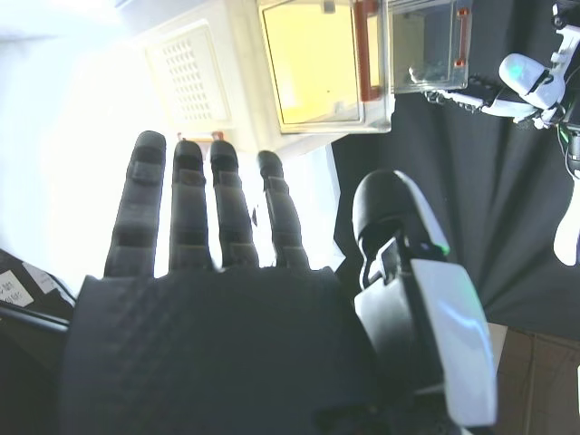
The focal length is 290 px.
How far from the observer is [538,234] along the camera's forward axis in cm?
81.4

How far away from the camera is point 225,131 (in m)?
0.257

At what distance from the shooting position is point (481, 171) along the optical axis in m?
0.826

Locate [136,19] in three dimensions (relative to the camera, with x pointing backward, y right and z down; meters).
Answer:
(-0.239, -0.135, -0.187)

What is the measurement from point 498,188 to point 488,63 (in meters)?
0.340

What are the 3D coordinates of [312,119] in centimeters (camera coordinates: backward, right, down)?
(-24.0, 1.7, -9.6)

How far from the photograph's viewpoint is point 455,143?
2.728 ft

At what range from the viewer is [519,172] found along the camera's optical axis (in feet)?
2.545

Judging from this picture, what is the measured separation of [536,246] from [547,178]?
20.8 centimetres

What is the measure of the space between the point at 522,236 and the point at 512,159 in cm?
24.0

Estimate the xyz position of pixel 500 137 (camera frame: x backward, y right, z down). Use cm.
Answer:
(-76.5, 57.4, -26.5)

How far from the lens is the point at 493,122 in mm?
761

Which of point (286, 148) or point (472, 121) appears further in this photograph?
point (472, 121)

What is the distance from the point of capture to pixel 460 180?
2.839 feet

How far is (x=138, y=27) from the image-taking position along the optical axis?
0.798 ft

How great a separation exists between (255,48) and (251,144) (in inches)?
2.84

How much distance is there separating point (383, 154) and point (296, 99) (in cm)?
77.8

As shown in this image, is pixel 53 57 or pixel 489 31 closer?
pixel 53 57

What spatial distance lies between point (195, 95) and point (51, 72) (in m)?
0.171

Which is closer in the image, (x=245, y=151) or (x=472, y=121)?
(x=245, y=151)

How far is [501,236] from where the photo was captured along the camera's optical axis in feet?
2.866
